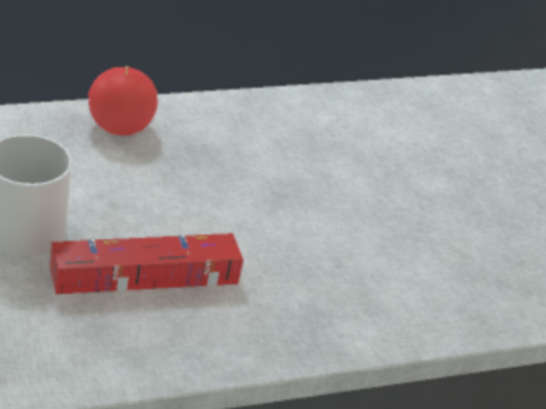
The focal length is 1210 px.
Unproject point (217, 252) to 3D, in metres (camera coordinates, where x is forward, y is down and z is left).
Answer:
(1.265, 0.050, 0.057)

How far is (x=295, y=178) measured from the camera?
1.458m

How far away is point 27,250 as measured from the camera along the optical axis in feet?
4.121

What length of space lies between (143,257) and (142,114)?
251 millimetres

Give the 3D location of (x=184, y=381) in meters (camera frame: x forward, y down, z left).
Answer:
(1.158, 0.171, 0.084)

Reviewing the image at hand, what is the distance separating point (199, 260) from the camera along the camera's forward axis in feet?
4.098

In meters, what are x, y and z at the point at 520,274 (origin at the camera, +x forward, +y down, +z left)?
(1.386, 0.079, -0.274)

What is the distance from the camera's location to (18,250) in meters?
1.255

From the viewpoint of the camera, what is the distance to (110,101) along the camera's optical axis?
4.642 ft

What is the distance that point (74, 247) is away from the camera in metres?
1.229

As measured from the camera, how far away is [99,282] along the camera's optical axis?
1227 mm

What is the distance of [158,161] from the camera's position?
1.437m

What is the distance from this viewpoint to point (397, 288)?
1327mm
